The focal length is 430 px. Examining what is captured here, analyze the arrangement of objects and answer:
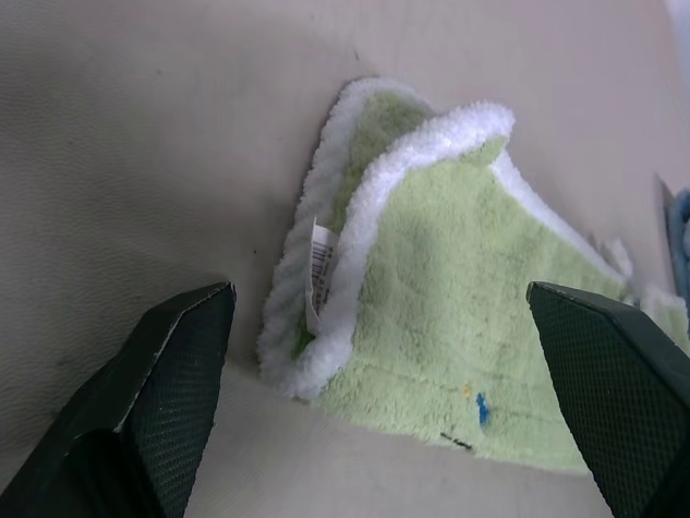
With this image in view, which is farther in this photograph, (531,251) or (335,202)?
(531,251)

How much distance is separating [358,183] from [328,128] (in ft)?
0.06

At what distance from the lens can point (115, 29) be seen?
9.0 cm

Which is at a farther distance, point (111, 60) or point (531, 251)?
point (531, 251)

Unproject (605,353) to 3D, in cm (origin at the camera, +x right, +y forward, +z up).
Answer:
(4.4, 7.2, -1.6)

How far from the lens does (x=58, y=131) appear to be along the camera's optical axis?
0.08 metres

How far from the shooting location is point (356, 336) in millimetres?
109

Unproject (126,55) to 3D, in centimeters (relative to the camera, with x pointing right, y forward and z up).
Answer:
(-4.7, 9.1, 4.4)

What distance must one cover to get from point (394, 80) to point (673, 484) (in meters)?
0.13

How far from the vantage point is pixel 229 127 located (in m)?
0.10

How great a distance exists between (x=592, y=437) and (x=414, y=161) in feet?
0.25

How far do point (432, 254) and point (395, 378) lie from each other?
38mm

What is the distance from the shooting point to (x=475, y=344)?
0.470 ft

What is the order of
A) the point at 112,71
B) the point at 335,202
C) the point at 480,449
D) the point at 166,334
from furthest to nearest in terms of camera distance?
the point at 480,449 → the point at 335,202 → the point at 112,71 → the point at 166,334

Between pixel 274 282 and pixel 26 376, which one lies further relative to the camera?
pixel 274 282

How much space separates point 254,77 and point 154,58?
0.03 m

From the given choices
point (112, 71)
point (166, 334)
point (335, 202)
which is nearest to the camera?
point (166, 334)

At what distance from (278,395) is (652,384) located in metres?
0.07

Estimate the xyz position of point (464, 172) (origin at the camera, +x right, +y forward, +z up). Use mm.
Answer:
(39, 142, 28)

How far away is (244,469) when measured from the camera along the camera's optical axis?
95mm

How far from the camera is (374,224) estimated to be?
0.11 metres

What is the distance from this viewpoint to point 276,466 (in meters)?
0.10

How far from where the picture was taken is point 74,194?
8.1 centimetres
